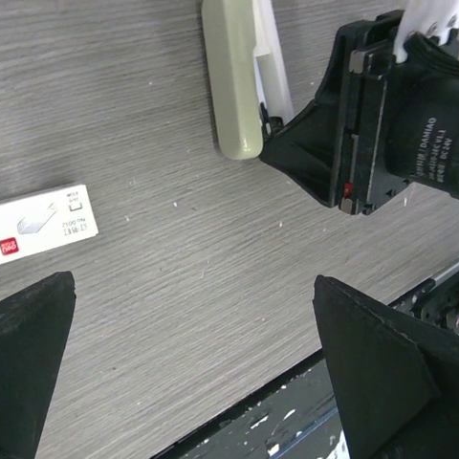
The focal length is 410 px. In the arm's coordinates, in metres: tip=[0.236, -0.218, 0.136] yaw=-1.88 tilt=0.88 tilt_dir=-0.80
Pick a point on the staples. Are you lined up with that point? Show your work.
Staples: at (39, 223)
Spot straight below the gripper: (94, 239)
Error right in the picture ≈ -0.035 m
Error up in the picture ≈ 0.013 m
Picture right, in the arm's axes = (cos(yaw), sin(yaw)) = (cos(-1.88), sin(-1.88)) = (-0.304, -0.953)
Picture up, in the arm's axes = (-sin(yaw), cos(yaw)) = (0.953, -0.304)
Move = error right × picture right + error up × picture up = -0.035 × (-0.304, -0.953) + 0.013 × (0.953, -0.304) = (0.023, 0.029) m
New position = tip + move = (0.236, -0.218) + (0.023, 0.029) = (0.259, -0.189) m
Length of the move = √(0.023² + 0.029²) = 0.037 m
Lined up (within 0.02 m)? 0.037 ≥ 0.02, so no
